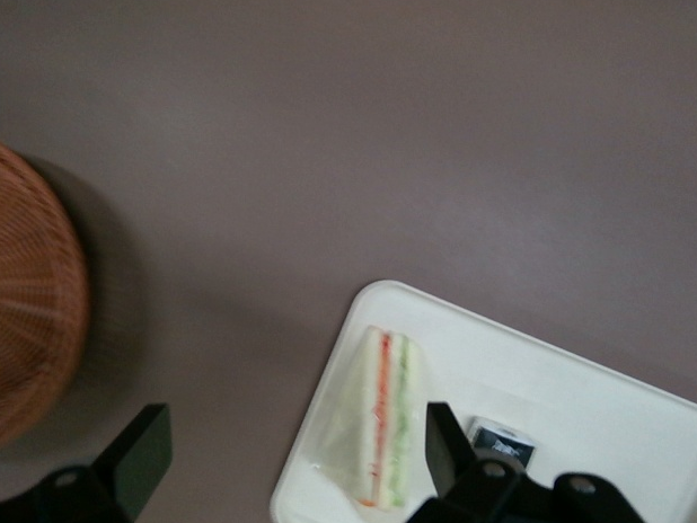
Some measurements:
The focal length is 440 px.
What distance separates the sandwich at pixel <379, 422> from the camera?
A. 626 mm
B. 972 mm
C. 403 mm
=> C. 403 mm
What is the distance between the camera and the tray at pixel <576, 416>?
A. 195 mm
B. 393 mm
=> B. 393 mm
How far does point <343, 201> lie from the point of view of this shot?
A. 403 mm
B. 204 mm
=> A. 403 mm
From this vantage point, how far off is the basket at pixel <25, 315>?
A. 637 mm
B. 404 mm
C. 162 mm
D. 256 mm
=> B. 404 mm
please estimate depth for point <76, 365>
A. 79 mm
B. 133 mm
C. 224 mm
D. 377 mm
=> D. 377 mm
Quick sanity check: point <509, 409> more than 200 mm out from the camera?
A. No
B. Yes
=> B. Yes
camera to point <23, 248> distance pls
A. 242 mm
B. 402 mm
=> B. 402 mm
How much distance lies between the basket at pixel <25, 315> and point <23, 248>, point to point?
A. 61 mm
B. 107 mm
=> A. 61 mm
